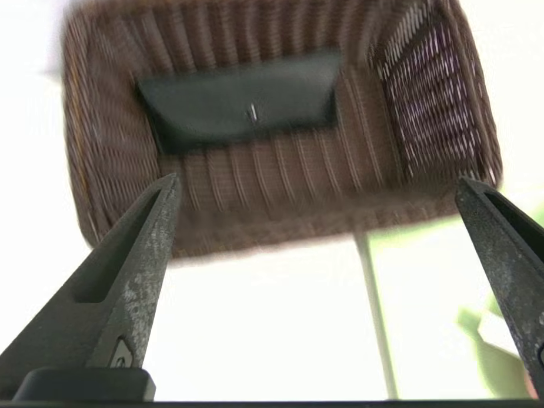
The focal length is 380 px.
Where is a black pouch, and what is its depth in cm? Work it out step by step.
Position in the image: (219, 107)
Edges: (149, 118), (333, 90)
Span in pixels = √((333 - 149)² + (118 - 90)²) = 186 px
Actual span ≈ 16.2 cm
Depth = focal length × actual span / span in pixels = 380 × 16.2 / 186 = 33.1 cm
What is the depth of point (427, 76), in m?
0.32
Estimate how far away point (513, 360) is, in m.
0.34
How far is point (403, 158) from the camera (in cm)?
35.7
